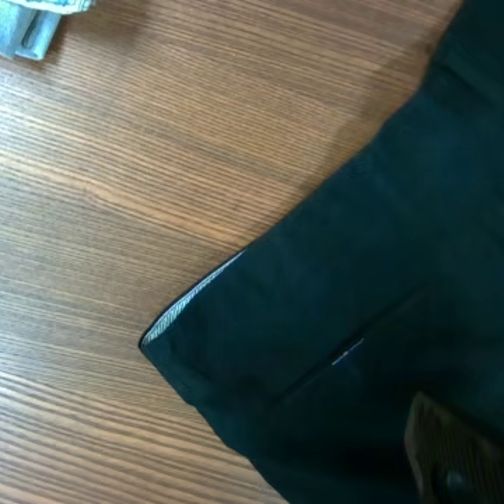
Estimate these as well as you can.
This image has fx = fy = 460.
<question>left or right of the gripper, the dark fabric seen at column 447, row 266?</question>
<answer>right</answer>
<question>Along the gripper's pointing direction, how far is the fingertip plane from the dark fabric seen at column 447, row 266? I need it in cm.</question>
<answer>18.8 cm</answer>
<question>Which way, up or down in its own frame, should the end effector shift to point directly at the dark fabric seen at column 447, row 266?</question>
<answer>down</answer>
